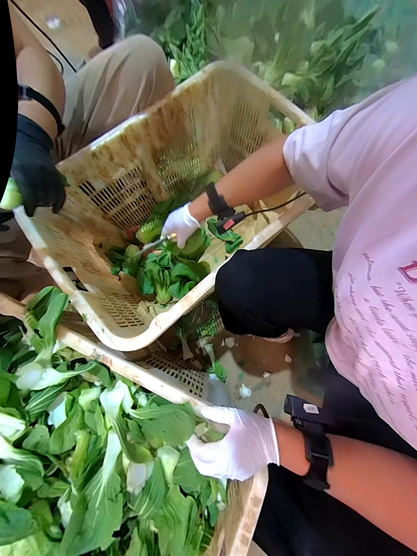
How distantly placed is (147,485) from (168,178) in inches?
31.27

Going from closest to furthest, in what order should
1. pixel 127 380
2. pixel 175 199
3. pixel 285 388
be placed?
pixel 127 380, pixel 285 388, pixel 175 199

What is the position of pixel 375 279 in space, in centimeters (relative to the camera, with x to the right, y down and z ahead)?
(18.0, 0.2, 20.1)

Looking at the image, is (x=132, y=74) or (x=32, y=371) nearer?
(x=32, y=371)

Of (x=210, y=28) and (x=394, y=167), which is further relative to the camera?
(x=210, y=28)

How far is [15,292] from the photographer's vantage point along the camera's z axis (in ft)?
1.548

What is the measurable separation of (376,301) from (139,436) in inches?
16.03

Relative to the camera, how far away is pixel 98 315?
36.6 cm

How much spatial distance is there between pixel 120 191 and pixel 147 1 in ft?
2.451

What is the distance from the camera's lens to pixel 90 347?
34.6 cm

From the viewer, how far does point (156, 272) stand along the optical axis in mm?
608

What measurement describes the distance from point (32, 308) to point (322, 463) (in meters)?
0.538

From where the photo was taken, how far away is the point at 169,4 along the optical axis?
2.264ft

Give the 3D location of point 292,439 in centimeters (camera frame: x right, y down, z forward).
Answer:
(12.6, 24.1, 27.9)

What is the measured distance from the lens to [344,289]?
0.817ft

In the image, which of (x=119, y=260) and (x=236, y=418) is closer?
(x=236, y=418)

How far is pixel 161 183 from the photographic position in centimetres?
66.8

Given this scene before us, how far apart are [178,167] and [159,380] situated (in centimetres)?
67.3

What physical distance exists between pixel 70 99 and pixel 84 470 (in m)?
0.747

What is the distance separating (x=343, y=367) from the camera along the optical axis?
0.344 m

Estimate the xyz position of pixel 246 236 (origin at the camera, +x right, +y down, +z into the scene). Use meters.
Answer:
(0.152, -0.166, 0.745)

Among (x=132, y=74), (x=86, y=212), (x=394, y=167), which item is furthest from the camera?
(x=86, y=212)

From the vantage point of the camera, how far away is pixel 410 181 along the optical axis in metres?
0.155
